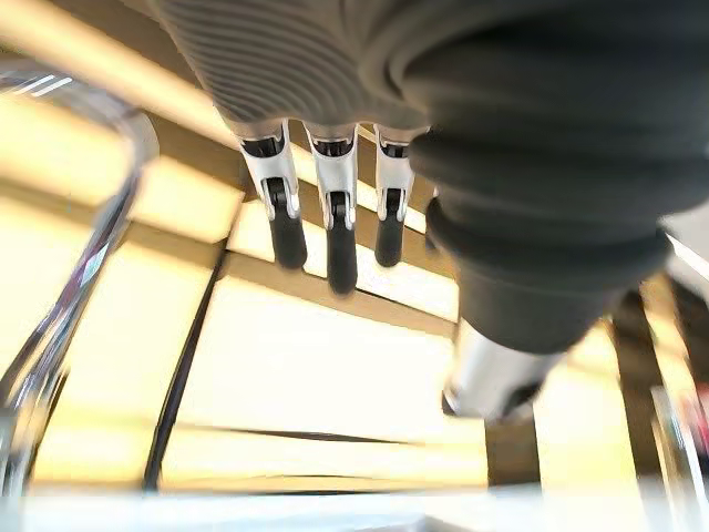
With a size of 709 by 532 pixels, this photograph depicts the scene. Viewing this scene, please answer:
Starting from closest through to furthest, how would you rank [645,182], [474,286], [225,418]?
[645,182], [474,286], [225,418]

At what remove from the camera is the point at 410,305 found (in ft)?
2.601

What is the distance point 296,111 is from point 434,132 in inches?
1.65

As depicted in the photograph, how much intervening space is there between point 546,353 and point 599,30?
0.059 metres

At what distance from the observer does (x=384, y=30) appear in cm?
5.5

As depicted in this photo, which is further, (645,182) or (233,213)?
(233,213)

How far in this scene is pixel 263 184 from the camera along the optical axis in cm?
13.5

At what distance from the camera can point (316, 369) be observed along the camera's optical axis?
25.17 inches

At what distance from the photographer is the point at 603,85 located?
1.76 inches

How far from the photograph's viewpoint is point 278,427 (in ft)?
1.888

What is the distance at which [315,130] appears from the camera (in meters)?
0.112

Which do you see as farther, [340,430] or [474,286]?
[340,430]

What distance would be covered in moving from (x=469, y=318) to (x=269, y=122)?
0.275 feet

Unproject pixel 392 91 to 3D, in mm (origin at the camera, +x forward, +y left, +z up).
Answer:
(66, -6, 37)

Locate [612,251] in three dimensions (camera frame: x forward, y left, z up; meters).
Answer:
(0.059, -0.042, 0.006)

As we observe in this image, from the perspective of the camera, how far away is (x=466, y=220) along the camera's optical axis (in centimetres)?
6.7

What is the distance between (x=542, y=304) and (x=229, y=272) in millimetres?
567

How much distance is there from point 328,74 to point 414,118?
29 millimetres

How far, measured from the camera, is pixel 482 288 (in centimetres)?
7.1

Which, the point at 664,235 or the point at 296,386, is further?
the point at 296,386

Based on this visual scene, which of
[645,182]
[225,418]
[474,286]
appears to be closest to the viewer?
[645,182]

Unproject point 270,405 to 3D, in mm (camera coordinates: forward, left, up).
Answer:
(581, 152, -196)

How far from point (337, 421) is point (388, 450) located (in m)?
0.128
